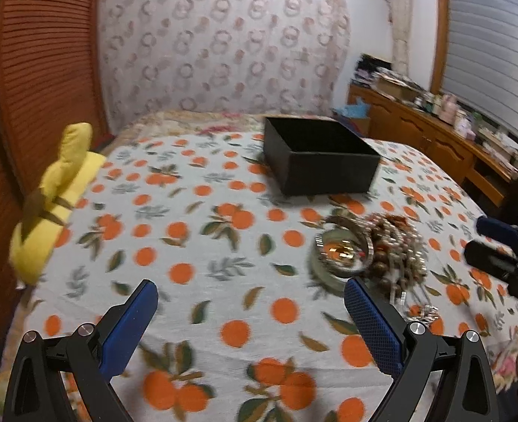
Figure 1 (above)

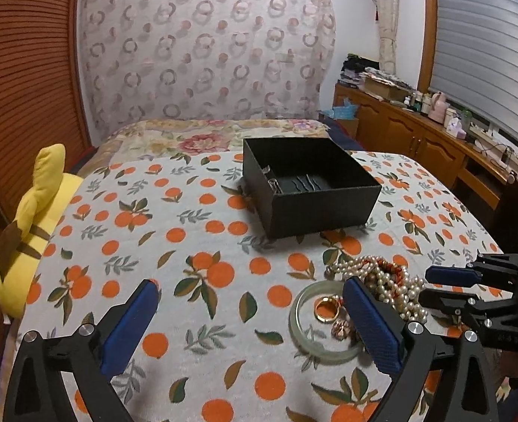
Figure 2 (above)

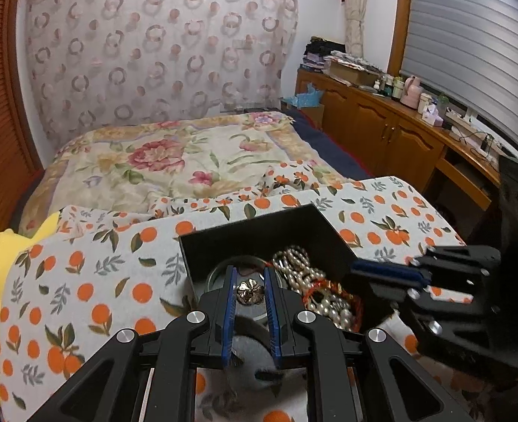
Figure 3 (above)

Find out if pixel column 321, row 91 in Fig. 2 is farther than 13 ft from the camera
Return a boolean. false
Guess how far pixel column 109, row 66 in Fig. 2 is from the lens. Along the camera's viewing axis, pixel column 109, row 66 in Fig. 2 is 4.6 ft out.
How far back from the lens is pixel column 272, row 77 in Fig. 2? The camera sees pixel column 272, row 77 in Fig. 2 at a depth of 6.1 ft.
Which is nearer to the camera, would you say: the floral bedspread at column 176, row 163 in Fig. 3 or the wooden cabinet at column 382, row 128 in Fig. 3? Between the floral bedspread at column 176, row 163 in Fig. 3 and the wooden cabinet at column 382, row 128 in Fig. 3, the lens is nearest to the floral bedspread.
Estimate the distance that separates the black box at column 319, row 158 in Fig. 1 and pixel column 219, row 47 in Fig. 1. A straight line from the black box at column 319, row 158 in Fig. 1 to pixel column 219, row 47 in Fig. 1 would be 6.6 ft long.
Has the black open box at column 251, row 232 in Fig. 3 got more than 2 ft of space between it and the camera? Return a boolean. false
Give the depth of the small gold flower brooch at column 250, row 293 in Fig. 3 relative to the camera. Looking through the camera, the small gold flower brooch at column 250, row 293 in Fig. 3 is about 0.4 ft away.
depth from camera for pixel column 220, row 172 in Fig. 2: By my estimate, pixel column 220, row 172 in Fig. 2 is 1.1 ft from the camera.
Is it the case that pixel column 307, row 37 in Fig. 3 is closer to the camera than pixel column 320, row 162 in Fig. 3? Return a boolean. false
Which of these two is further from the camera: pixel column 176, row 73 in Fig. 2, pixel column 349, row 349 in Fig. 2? Looking at pixel column 176, row 73 in Fig. 2 and pixel column 349, row 349 in Fig. 2, the one further back is pixel column 176, row 73 in Fig. 2.
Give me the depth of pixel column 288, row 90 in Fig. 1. Along the camera's viewing axis, pixel column 288, row 90 in Fig. 1 is 6.5 ft out.
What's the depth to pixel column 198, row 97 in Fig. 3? Pixel column 198, row 97 in Fig. 3 is at a depth of 5.8 ft.
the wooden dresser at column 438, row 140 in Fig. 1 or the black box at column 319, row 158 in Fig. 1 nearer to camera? The wooden dresser at column 438, row 140 in Fig. 1 and the black box at column 319, row 158 in Fig. 1 differ in depth, and the closer of them is the black box.
